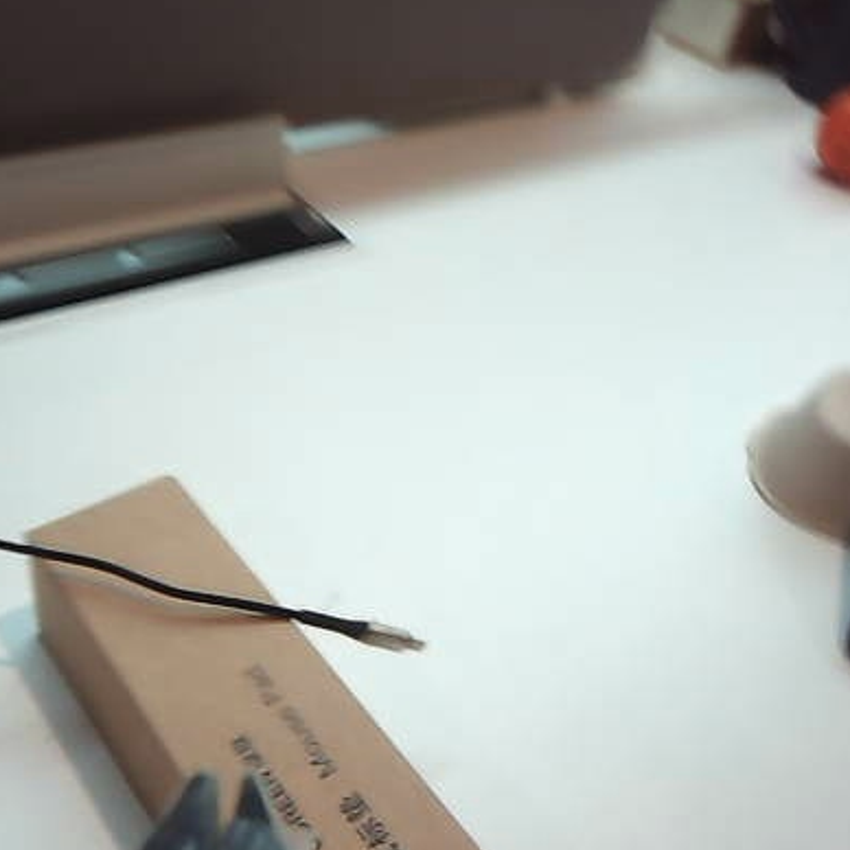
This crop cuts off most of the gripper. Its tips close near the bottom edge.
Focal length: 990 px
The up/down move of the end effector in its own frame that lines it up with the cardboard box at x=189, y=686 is 6.7 inches down.
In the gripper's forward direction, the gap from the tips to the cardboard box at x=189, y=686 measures 7.5 inches.
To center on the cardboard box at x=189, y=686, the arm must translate left.
